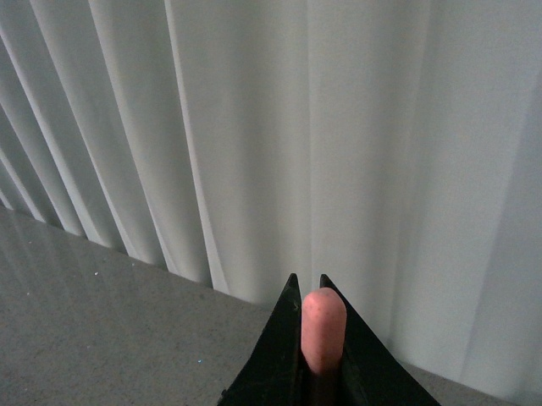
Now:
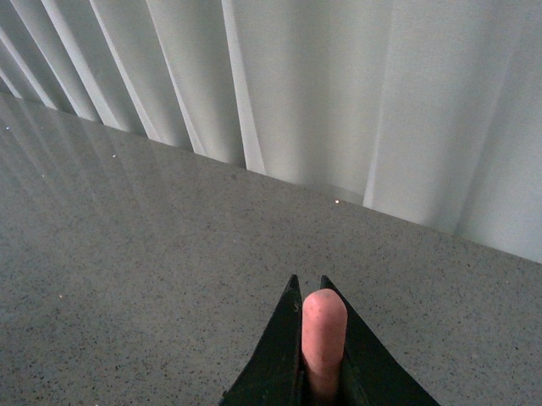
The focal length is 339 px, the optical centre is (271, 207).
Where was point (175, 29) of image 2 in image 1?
[156, 184]
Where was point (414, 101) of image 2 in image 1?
[334, 253]
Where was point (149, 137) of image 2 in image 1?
[129, 254]
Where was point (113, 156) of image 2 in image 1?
[96, 273]
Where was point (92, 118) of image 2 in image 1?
[78, 233]
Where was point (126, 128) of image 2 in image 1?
[108, 245]
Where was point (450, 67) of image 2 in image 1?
[354, 234]
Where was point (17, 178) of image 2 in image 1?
[2, 295]
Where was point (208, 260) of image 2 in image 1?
[175, 382]
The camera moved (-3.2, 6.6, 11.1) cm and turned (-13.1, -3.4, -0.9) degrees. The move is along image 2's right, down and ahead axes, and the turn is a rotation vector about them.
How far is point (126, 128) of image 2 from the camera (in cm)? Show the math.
Same point in image 1: (108, 245)
Lens distortion: small
With the camera's turn undone = (108, 245) rotated by (13.1, 3.4, 0.9) degrees = (132, 165)
Parallax in y = 165 - 128 = 37 px
Pixels from centre = 165 - 207 = -42 px
Depth = (focal length * move down - pixels from centre * move ahead) / parallax = (339 * 6.6 - (-42) * 11.1) / 37 = (2237.4 - (-466.2)) / 37 = 2703.6 / 37 = 73.1 cm
